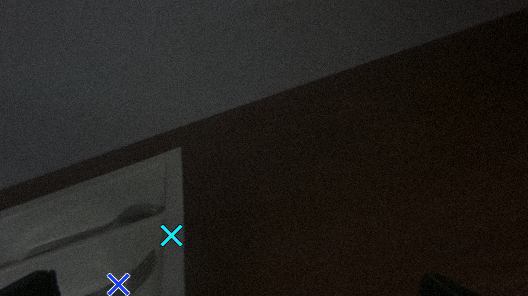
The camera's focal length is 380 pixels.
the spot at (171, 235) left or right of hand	left
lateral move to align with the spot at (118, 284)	left 11cm
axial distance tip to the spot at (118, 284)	19cm
